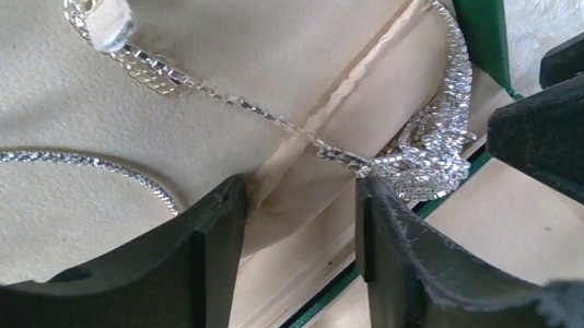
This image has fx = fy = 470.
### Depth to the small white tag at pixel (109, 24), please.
Roughly 9.6 cm.

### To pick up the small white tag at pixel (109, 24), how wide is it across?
Roughly 1.1 cm.

